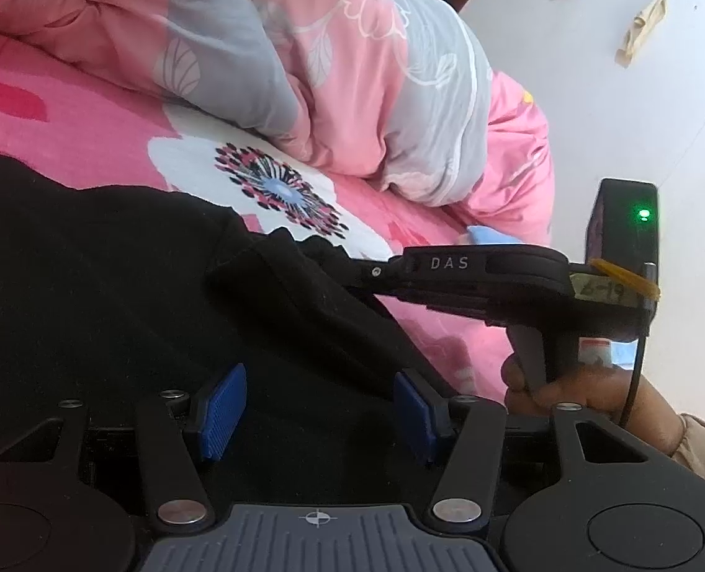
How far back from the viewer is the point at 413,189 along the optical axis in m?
0.62

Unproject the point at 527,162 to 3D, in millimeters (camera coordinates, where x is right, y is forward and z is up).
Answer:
(301, 738, 208)

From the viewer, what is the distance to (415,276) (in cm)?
23.1

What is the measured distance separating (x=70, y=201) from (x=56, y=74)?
0.625 ft

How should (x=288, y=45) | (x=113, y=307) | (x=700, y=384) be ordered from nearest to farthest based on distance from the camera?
(x=113, y=307)
(x=288, y=45)
(x=700, y=384)

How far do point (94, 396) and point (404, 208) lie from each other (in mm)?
558

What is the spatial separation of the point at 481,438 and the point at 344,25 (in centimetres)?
40.3

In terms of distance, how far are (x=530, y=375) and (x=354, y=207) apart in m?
0.30

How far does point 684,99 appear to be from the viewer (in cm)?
118.5

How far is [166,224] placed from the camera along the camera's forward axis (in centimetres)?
18.8

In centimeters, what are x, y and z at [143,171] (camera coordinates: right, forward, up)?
(-12.8, 26.0, 7.0)

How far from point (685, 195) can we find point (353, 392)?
1500 millimetres

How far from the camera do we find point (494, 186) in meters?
0.75

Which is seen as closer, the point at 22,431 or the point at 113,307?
the point at 22,431

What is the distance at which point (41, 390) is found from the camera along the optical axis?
0.10 metres

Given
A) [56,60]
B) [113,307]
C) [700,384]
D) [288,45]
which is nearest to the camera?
[113,307]

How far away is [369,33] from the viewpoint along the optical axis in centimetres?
39.8

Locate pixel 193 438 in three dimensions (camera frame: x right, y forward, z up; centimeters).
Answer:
(-3.3, 9.1, -3.3)

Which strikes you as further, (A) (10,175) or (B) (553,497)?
(A) (10,175)

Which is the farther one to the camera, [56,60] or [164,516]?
[56,60]

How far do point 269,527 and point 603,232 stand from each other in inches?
8.21

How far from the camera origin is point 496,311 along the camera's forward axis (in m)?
0.23

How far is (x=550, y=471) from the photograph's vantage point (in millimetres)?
82
